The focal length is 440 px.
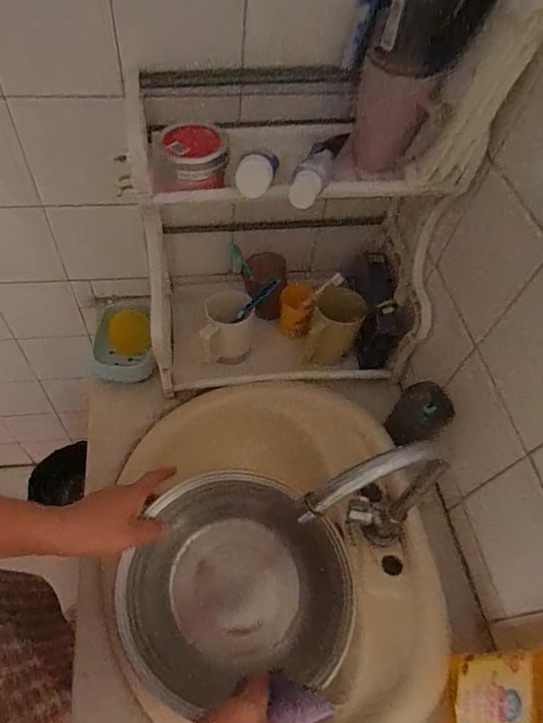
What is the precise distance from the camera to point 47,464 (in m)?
0.956

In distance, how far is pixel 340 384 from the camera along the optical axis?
73.1 cm

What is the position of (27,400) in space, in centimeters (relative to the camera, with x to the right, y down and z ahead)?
(-60.8, 10.1, 103.7)

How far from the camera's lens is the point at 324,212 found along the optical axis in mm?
765

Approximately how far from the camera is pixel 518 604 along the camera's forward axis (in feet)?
1.695

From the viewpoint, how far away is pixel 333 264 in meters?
0.830

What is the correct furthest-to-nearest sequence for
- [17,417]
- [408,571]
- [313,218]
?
[17,417] → [313,218] → [408,571]

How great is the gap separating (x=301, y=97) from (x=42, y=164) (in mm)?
360

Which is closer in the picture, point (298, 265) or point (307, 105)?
point (307, 105)

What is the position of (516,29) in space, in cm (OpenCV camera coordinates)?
(21.8, -29.6, 47.6)

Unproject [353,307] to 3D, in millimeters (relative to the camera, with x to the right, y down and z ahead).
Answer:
(122, -77, 726)

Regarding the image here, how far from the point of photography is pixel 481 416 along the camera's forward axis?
634 mm

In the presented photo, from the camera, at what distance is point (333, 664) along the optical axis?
38.0 centimetres

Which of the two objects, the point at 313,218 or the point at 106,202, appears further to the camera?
the point at 313,218

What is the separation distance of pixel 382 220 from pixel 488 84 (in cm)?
28.4

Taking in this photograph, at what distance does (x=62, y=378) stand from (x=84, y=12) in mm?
693

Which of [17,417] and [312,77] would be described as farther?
[17,417]

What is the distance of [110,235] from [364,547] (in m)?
0.615

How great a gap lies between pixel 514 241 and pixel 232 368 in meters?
0.421

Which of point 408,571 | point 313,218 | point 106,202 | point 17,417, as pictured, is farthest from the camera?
point 17,417

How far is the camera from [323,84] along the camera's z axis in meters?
0.607

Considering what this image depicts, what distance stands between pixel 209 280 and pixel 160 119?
280 mm

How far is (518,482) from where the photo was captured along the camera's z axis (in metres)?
0.577
